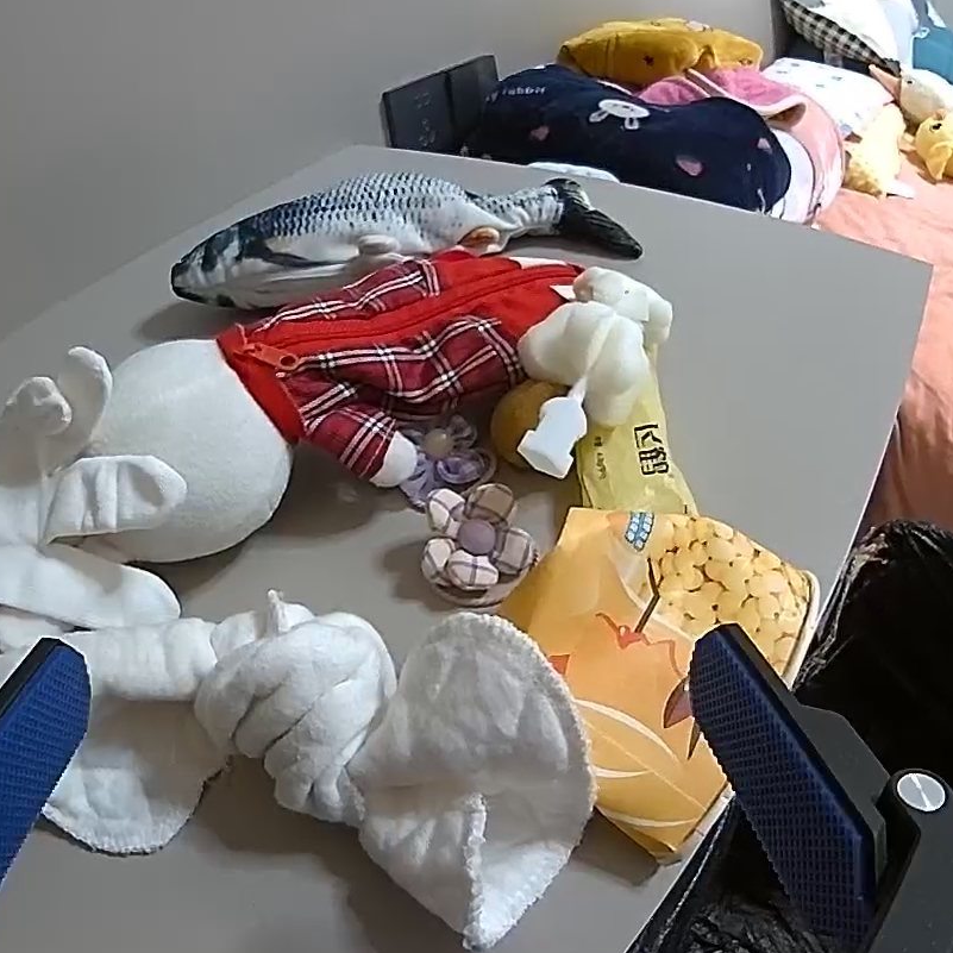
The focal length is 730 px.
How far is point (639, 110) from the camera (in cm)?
58.0
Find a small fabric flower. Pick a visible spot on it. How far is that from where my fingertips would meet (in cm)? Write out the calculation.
Where the fingertips would meet: pixel (396, 636), depth ≈ 12.9 cm
Small fabric flower: pixel (477, 556), depth ≈ 24.1 cm
Ahead = object depth - fingertip depth = 24.1 - 12.9 = 11.2 cm
Right of the fingertips ≈ 2.8 cm
Down from the fingertips ≈ 0.4 cm
Total distance = √(ahead² + right² + down²) = √(11.2² + 2.8² + 0.4²) = 11.6 cm
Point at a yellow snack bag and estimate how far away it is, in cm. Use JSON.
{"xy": [628, 469], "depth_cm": 24.9}
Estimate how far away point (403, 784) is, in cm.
16.5
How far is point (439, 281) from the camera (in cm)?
30.9
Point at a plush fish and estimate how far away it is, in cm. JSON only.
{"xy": [299, 249], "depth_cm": 37.8}
